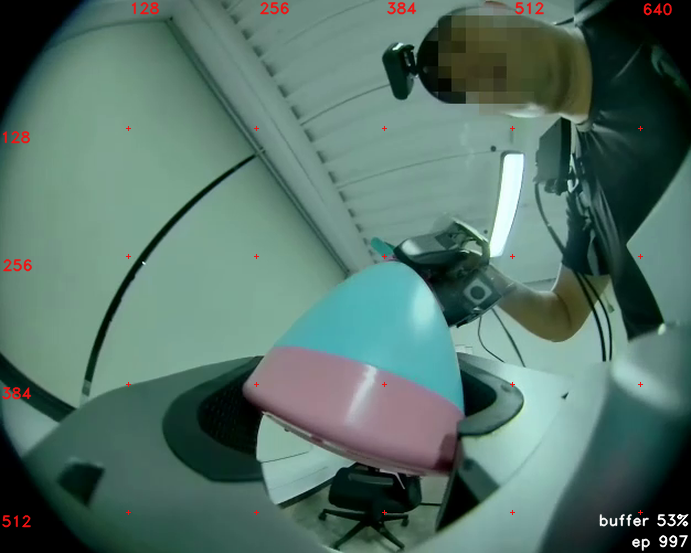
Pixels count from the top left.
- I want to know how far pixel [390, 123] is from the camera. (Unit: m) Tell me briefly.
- The distance from the camera to pixel [390, 123] is 1.11 m.
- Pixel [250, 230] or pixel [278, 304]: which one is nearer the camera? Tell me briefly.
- Looking at pixel [250, 230] and pixel [278, 304], what sits nearer the lens is pixel [250, 230].
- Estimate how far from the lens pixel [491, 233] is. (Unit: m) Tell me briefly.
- The depth of pixel [491, 233] is 1.34 m.
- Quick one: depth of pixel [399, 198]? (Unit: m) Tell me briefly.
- In camera coordinates, pixel [399, 198] has a depth of 1.69 m.
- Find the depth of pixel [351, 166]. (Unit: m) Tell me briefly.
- The distance from the camera to pixel [351, 166] is 1.49 m.
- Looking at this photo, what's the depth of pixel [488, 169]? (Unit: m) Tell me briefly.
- The distance from the camera to pixel [488, 169] is 1.17 m.
